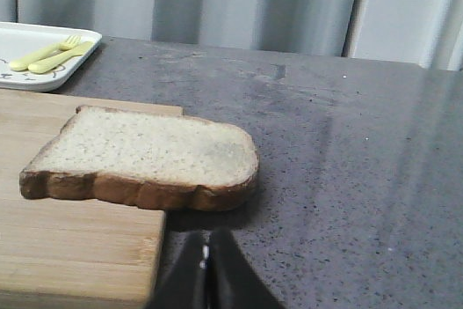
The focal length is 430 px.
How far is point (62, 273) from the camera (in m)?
0.200
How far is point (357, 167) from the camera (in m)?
0.362
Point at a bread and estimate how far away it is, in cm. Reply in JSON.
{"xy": [146, 157], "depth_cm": 27.6}
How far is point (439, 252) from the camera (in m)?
0.268
